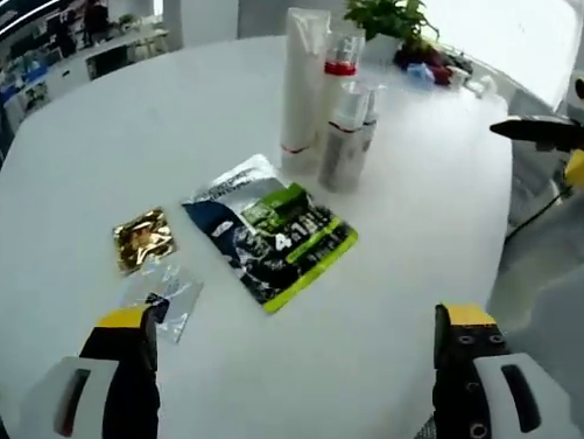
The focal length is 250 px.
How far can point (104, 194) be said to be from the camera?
9.68 inches

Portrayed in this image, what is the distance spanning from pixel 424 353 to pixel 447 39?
93.26 inches

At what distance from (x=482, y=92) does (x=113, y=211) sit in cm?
151.1

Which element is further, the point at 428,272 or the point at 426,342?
the point at 428,272

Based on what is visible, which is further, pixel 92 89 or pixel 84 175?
pixel 92 89

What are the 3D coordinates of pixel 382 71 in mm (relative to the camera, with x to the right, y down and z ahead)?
(314, -496, 690)

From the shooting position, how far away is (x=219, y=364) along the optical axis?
156mm

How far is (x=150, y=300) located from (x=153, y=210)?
10.5 centimetres

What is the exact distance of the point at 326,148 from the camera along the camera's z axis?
0.800 feet

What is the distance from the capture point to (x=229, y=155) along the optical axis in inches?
12.11

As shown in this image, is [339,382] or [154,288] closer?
[339,382]

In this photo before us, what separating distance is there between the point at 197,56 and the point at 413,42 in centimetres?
83.1

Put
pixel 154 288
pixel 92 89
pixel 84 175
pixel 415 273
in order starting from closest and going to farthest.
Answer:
pixel 154 288 → pixel 415 273 → pixel 84 175 → pixel 92 89

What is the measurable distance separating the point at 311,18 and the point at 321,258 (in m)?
0.219

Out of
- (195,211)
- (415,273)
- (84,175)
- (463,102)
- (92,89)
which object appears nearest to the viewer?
(415,273)

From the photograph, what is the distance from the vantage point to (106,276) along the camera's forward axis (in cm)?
18.3

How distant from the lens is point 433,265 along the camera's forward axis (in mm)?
225

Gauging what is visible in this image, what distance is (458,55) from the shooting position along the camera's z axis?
1005mm

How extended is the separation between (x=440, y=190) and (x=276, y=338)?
28.6 centimetres

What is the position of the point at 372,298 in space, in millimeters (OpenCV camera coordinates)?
(70, 70, 201)

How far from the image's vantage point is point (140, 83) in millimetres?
502

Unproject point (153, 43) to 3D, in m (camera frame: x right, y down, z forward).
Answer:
(-1.698, -2.104, 2.075)

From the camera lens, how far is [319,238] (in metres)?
0.234
